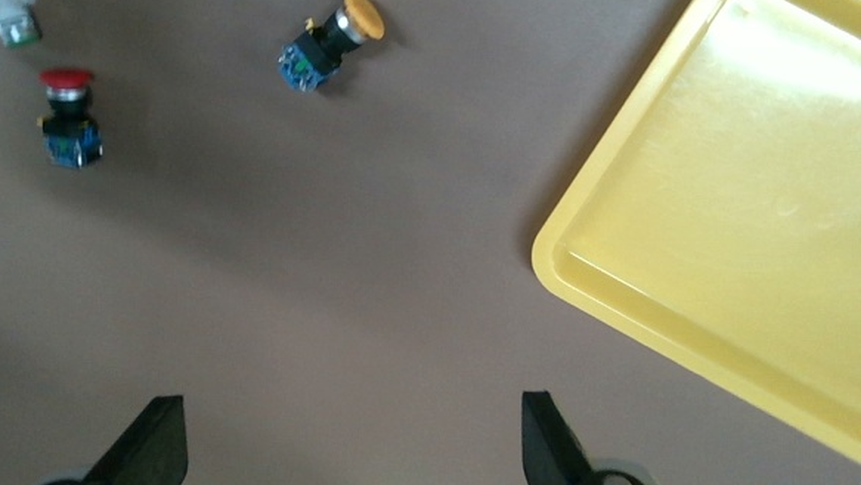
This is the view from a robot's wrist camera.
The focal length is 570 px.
The lateral move that lines the hand up with the yellow tray at pixel (705, 229) is 24 centimetres to the right.
